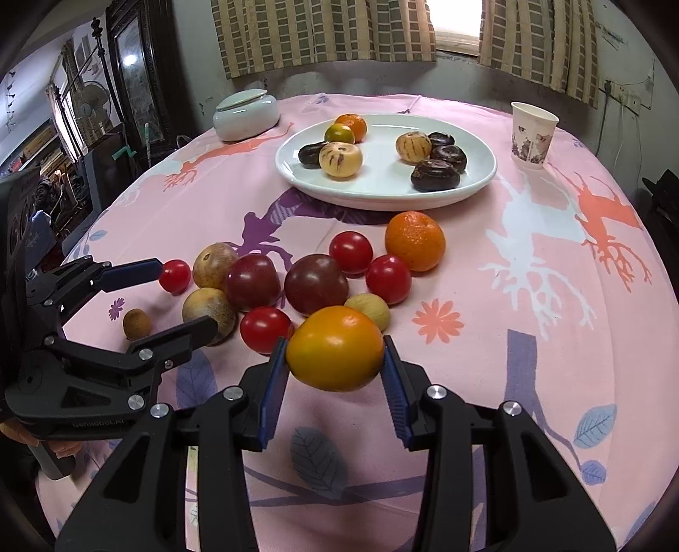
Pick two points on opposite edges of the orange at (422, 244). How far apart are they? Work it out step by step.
Actual span: about 4.5 cm
Endpoints: (390, 220), (441, 259)
Span in the image = sqrt((441 - 390)^2 + (259 - 220)^2) = 64 px
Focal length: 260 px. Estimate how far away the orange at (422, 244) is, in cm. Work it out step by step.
Depth = focal length * actual span / span in the image = 260 * 4.5 / 64 = 18.3 cm
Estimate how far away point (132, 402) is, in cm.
6.7
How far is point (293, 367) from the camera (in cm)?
10.2
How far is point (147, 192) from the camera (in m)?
0.349
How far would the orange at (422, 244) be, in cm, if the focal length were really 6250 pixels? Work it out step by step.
Depth = focal length * actual span / span in the image = 6250 * 4.5 / 64 = 439.5 cm
